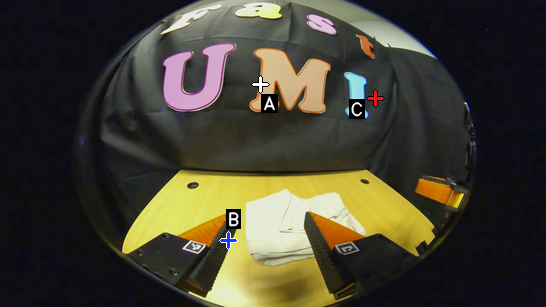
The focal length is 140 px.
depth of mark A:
16.4in
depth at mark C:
18.7in
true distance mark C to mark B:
30.6in
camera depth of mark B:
3.9in
